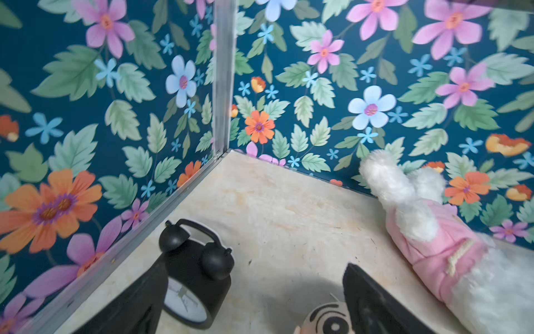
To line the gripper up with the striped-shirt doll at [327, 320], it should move 6.9 cm right and 12.0 cm down.
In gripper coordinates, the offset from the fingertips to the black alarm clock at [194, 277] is 6.1 cm left, 8.1 cm down and 5.3 cm forward.
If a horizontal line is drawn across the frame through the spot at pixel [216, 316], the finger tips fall above it.
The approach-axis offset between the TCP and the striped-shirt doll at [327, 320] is 3.8 cm.
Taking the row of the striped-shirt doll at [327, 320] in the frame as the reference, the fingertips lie above it.
